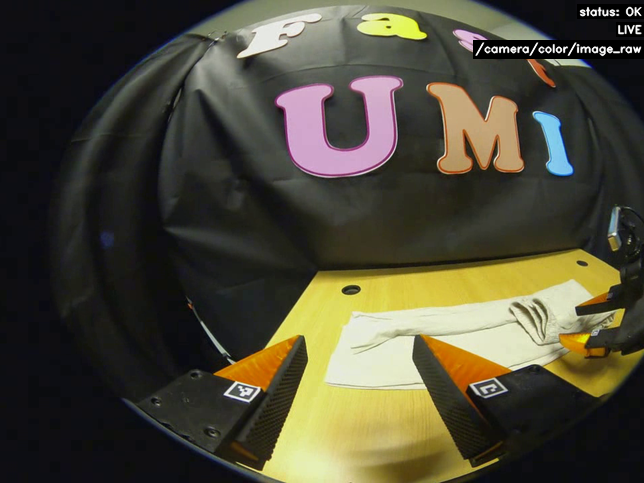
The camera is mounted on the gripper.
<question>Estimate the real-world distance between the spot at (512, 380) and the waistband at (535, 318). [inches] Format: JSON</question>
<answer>{"answer_in": 15.2}</answer>
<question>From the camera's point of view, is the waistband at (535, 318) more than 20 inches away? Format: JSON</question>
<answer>{"answer": false}</answer>
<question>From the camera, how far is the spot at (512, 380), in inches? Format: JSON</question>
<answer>{"answer_in": 1.6}</answer>
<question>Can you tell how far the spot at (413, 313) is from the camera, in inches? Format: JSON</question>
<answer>{"answer_in": 15.4}</answer>
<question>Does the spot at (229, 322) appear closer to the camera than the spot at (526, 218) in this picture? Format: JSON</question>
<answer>{"answer": false}</answer>
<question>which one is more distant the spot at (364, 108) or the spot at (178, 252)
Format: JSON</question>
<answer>{"answer": "spot at (178, 252)"}</answer>
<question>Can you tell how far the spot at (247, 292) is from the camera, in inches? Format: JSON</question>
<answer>{"answer_in": 25.2}</answer>
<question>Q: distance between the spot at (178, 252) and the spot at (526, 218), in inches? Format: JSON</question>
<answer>{"answer_in": 42.7}</answer>
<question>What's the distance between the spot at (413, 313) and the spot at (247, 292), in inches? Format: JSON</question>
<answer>{"answer_in": 19.5}</answer>
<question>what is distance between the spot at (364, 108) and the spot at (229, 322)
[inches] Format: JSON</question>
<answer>{"answer_in": 33.3}</answer>
